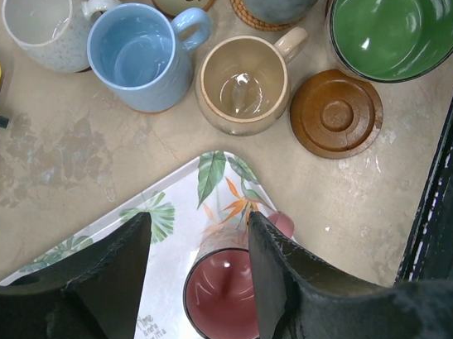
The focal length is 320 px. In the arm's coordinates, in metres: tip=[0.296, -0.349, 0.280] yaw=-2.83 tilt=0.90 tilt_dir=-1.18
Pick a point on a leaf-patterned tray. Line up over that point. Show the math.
Leaf-patterned tray: pixel (211, 192)
Where the gripper would land: (227, 199)
Offset right in the picture ~ -0.020 m
Offset up in the picture ~ 0.009 m
Picture right, in the arm's axes = (cos(yaw), sin(yaw)) = (cos(-2.83), sin(-2.83)) = (-0.952, -0.307)
Picture up, in the arm's axes = (-sin(yaw), cos(yaw)) = (0.307, -0.952)
Move = offset right * picture right + offset up * picture up = -0.020 * (-0.952, -0.307) + 0.009 * (0.307, -0.952) = (0.022, -0.002) m
Target = tip + move = (0.296, -0.349) + (0.022, -0.002) = (0.318, -0.351) m
Length of the move = sqrt(0.022**2 + (-0.002)**2) = 0.022 m
Lined up before moving (within 0.02 m)? 0.022 >= 0.02, so no
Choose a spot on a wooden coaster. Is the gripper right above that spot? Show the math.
Wooden coaster: pixel (239, 9)
Where the gripper would land: (227, 199)
Offset right in the picture ~ 0.016 m
Offset up in the picture ~ 0.238 m
Picture right, in the arm's axes = (cos(yaw), sin(yaw)) = (cos(-2.83), sin(-2.83)) = (-0.952, -0.307)
Picture up, in the arm's axes = (-sin(yaw), cos(yaw)) = (0.307, -0.952)
Move = offset right * picture right + offset up * picture up = 0.016 * (-0.952, -0.307) + 0.238 * (0.307, -0.952) = (0.058, -0.231) m
Target = tip + move = (0.296, -0.349) + (0.058, -0.231) = (0.354, -0.580) m
Length of the move = sqrt(0.058**2 + (-0.231)**2) = 0.238 m
Lined up (within 0.02 m)? 0.238 >= 0.02, so no
